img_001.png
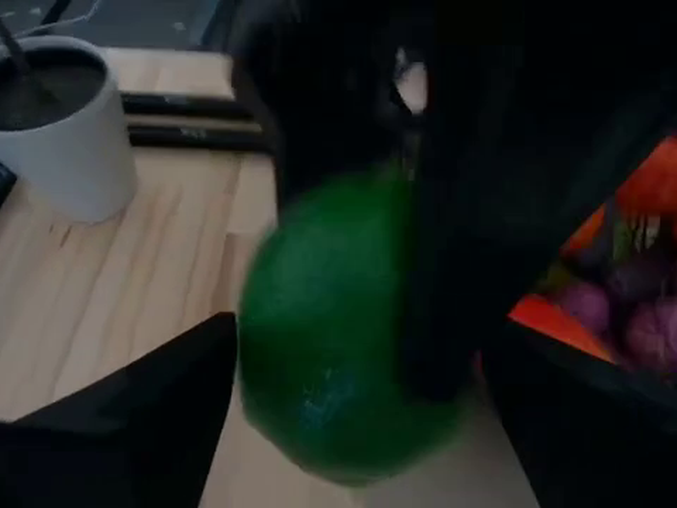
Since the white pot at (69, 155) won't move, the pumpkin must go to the left in the image to meet it.
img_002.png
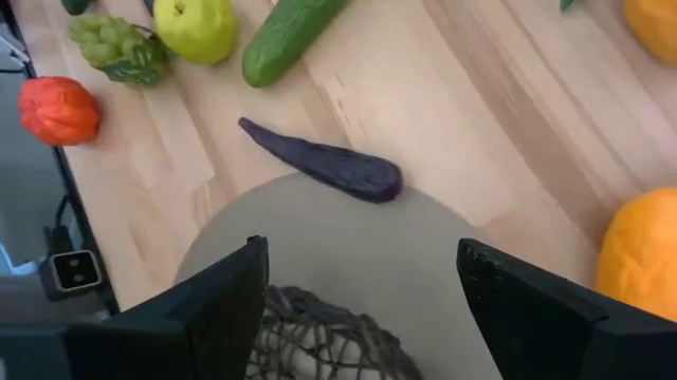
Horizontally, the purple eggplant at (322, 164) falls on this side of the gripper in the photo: left
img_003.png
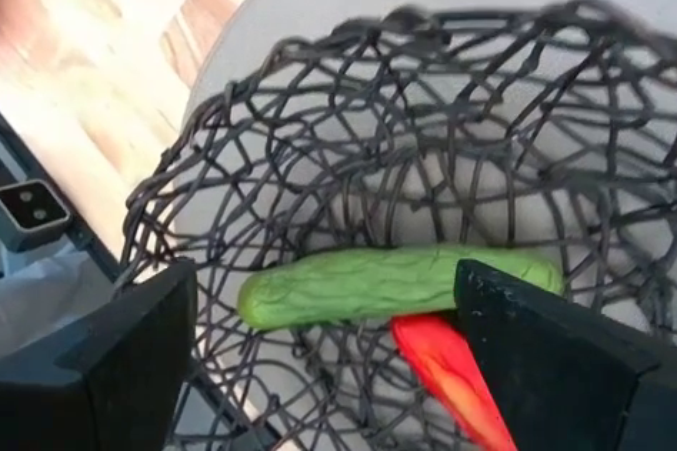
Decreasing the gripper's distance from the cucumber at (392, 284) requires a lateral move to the right.
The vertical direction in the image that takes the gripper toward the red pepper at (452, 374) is down.
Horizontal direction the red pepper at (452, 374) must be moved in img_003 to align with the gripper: left.
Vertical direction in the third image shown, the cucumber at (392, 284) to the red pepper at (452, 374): down.
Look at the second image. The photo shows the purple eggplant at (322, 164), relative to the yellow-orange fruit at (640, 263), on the left.
